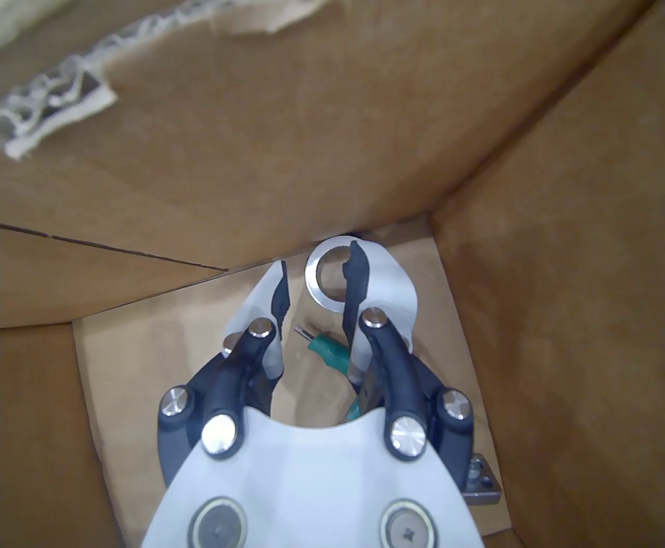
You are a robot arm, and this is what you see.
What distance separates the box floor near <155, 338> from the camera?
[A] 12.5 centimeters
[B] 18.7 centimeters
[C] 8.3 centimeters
[B]

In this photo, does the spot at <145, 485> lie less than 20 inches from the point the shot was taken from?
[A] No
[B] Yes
[B]

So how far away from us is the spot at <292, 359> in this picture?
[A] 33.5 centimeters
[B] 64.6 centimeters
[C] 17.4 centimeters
[C]

